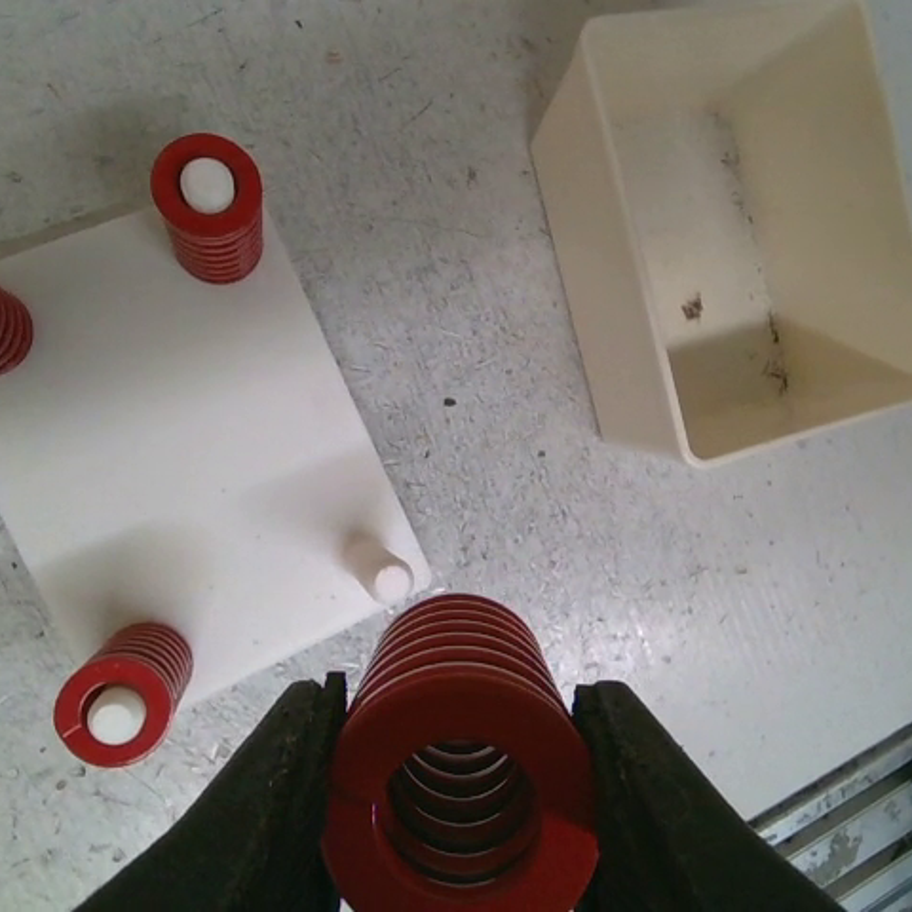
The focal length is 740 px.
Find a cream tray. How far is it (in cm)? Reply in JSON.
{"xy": [736, 228], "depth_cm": 31.8}
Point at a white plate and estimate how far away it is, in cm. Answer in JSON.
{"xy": [187, 437], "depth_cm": 25.2}
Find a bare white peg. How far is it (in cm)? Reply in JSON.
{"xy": [379, 563], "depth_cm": 21.5}
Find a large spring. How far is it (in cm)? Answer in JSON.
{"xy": [455, 779], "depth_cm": 9.9}
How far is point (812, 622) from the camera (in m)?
0.330
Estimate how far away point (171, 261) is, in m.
0.250
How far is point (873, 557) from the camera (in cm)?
33.8
